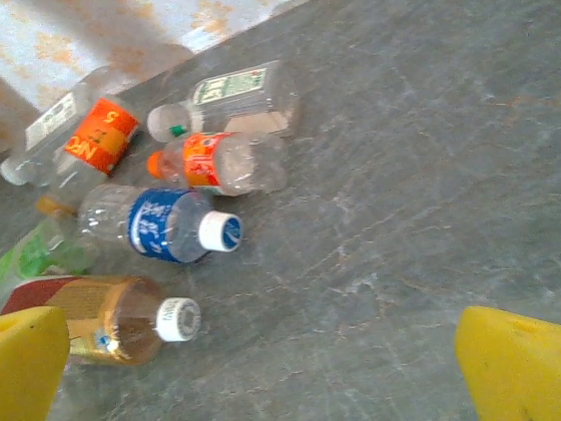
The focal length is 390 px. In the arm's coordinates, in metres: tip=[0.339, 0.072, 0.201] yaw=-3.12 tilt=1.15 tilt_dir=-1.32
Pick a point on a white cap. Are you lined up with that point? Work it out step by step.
White cap: pixel (178, 320)
Going straight down, the gripper lands at: (408, 408)
Error right in the picture ≈ -0.137 m
Error up in the picture ≈ 0.057 m
Picture right, in the arm's axes = (cos(yaw), sin(yaw)) = (cos(-3.12), sin(-3.12)) = (-1.000, -0.022)
Picture up, in the arm's axes = (-sin(yaw), cos(yaw)) = (0.022, -1.000)
Move = error right × picture right + error up × picture up = -0.137 × (-1.000, -0.022) + 0.057 × (0.022, -1.000) = (0.138, -0.054) m
Target = tip + move = (0.339, 0.072) + (0.138, -0.054) = (0.477, 0.018) m
Length of the move = √(0.138² + (-0.054)²) = 0.148 m
Lined up (within 0.02 m)? 0.148 ≥ 0.02, so no
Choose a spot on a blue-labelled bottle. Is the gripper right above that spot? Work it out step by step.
Blue-labelled bottle: pixel (161, 223)
Going straight down, the gripper lands at: (408, 408)
Error right in the picture ≈ -0.149 m
Error up in the picture ≈ 0.129 m
Picture right, in the arm's axes = (cos(yaw), sin(yaw)) = (cos(-3.12), sin(-3.12)) = (-1.000, -0.022)
Picture up, in the arm's axes = (-sin(yaw), cos(yaw)) = (0.022, -1.000)
Move = error right × picture right + error up × picture up = -0.149 × (-1.000, -0.022) + 0.129 × (0.022, -1.000) = (0.152, -0.126) m
Target = tip + move = (0.339, 0.072) + (0.152, -0.126) = (0.491, -0.054) m
Length of the move = √(0.152² + (-0.126)²) = 0.197 m
Lined up (within 0.02 m)? 0.197 ≥ 0.02, so no
